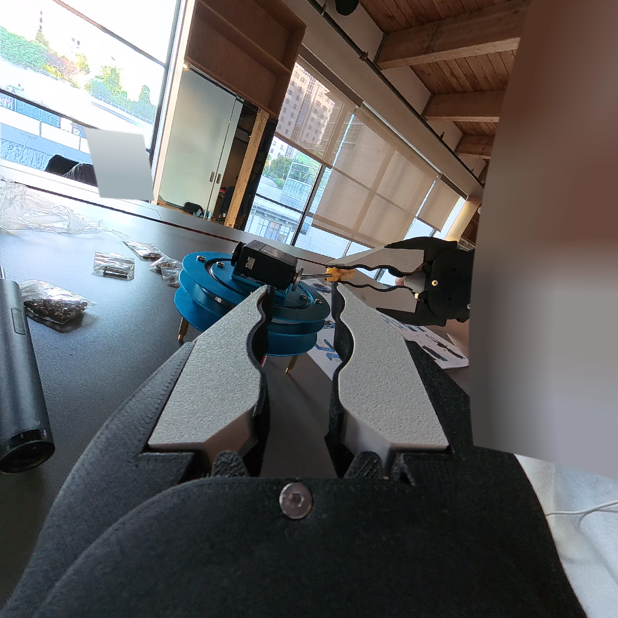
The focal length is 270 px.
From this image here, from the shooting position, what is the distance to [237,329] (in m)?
0.099

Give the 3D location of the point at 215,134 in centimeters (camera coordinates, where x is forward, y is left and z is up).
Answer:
(266.2, 91.8, 170.5)

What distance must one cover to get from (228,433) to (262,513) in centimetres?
2.2

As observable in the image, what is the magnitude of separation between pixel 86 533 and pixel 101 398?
13.7 centimetres

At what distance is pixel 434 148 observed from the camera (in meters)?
4.656

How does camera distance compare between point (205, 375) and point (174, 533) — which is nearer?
point (174, 533)

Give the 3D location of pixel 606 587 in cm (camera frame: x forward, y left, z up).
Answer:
(16.3, -17.6, -16.5)

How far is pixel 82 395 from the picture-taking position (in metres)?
0.154

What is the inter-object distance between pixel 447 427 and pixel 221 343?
0.071 metres

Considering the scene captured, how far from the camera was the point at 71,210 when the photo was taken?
0.379 meters

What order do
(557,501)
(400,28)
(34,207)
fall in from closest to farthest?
1. (557,501)
2. (34,207)
3. (400,28)

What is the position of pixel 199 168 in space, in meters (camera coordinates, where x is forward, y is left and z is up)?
(2.733, 1.107, 1.417)

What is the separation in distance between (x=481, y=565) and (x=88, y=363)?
21.7 cm

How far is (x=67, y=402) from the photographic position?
14.7 centimetres

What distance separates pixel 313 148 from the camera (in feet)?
12.226

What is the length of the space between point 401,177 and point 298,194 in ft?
6.579

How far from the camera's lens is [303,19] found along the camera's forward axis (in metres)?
2.826

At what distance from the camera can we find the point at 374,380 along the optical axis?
7.9 centimetres

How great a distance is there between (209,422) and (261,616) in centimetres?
3.8

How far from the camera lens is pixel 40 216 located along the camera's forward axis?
0.334 metres

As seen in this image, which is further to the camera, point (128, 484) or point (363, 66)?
point (363, 66)

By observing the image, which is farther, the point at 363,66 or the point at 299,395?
the point at 363,66

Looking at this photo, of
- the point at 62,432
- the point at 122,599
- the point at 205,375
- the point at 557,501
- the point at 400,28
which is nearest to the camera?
the point at 122,599
